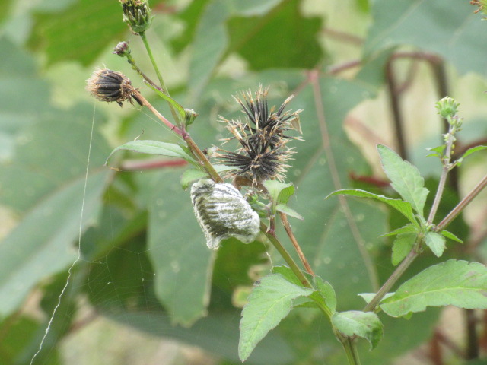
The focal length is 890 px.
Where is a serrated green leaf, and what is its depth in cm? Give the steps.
Location: (384, 199)
Endpoints: (332, 192), (412, 211)
Span in pixels = sqrt((412 - 332)**2 + (211 - 192)**2) = 82 px
Real span ~ 1.9 cm
Distance from the camera = focal length * real span / span in pixels = 890 * 1.9 / 82 = 20.6 cm
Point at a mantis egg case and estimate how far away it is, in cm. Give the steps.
Location: (223, 213)
Endpoints: (192, 184), (253, 240)
Span in pixels = sqrt((253 - 192)**2 + (240 - 184)**2) = 83 px
Real span ~ 1.9 cm
Distance from the camera = focal length * real span / span in pixels = 890 * 1.9 / 83 = 20.4 cm
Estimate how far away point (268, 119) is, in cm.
22.1
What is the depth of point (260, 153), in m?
0.22
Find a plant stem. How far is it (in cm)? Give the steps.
Location: (443, 176)
Endpoints: (430, 223), (453, 127)
Span in pixels = sqrt((453 - 430)**2 + (223 - 127)**2) = 99 px
Real span ~ 2.4 cm
Distance from the camera = focal length * real span / span in pixels = 890 * 2.4 / 99 = 21.6 cm
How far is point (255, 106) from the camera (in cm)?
22.5
